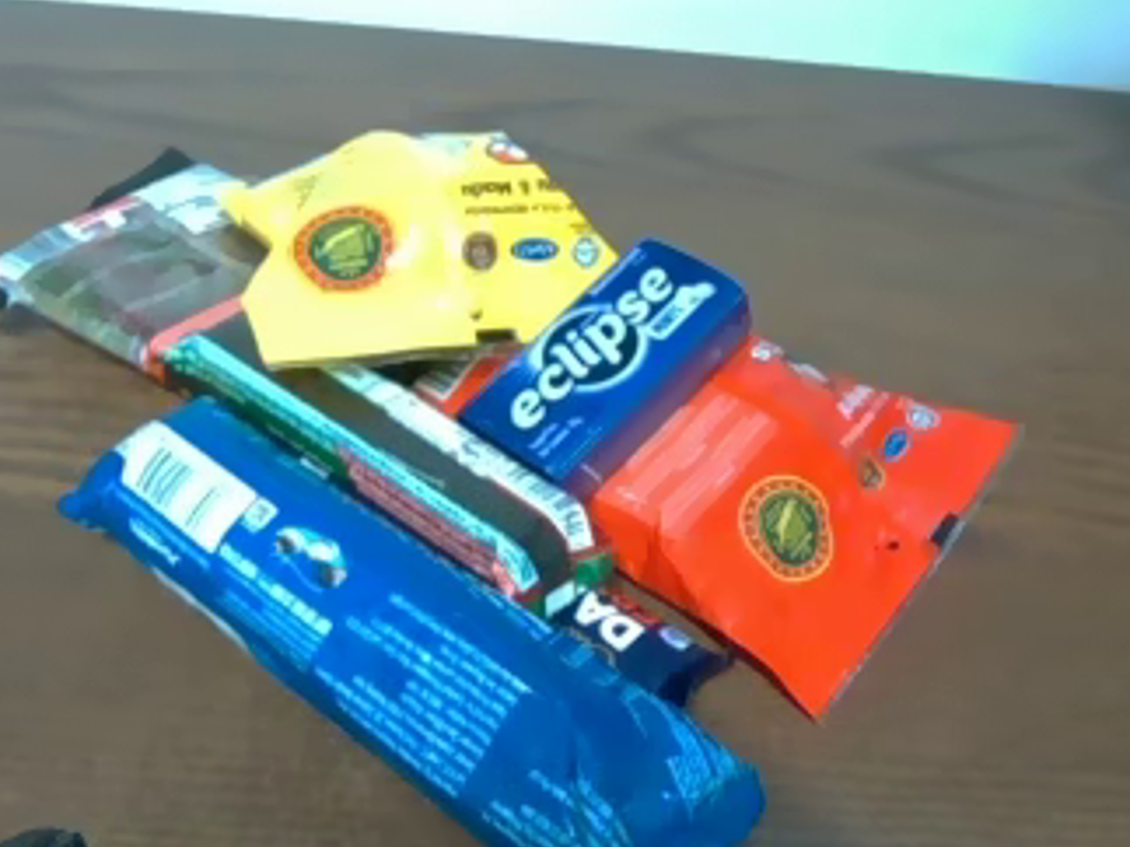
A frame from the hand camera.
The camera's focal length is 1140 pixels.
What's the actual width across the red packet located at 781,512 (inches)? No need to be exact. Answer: Around 3 inches
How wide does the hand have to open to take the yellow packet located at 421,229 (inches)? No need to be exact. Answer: Around 4 inches
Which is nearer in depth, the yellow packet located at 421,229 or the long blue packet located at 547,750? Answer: The long blue packet
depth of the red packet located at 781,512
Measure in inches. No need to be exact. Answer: Around 12 inches
